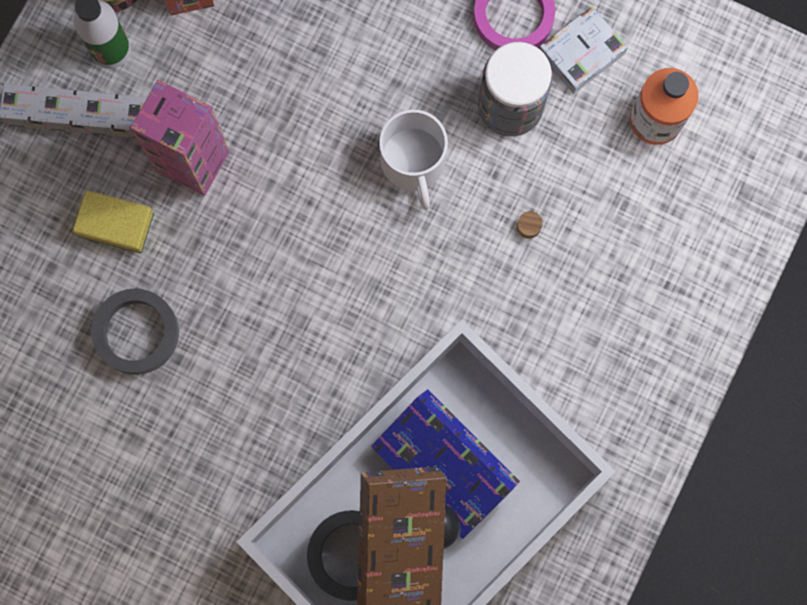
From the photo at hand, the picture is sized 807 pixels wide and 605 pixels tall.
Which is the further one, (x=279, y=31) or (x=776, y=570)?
(x=776, y=570)

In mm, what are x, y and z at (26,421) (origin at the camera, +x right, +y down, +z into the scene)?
(-472, 149, 1924)

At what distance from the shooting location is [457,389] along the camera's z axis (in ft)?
6.333

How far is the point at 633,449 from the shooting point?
1.922 metres

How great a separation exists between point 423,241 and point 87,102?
462 millimetres

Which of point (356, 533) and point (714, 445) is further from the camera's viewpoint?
point (714, 445)

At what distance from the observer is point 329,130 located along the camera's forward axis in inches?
78.34

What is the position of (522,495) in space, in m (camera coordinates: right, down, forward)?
(0.148, 0.239, 1.908)

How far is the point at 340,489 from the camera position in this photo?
1.909 meters

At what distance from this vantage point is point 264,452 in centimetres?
191.9

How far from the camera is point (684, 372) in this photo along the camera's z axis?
1938mm

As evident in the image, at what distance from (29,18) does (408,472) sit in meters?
0.792

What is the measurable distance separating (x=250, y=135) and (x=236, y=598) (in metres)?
0.588

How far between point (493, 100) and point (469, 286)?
0.795 feet

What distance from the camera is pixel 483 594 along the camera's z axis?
181.7cm

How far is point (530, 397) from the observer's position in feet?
6.092

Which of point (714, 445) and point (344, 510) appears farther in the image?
point (714, 445)
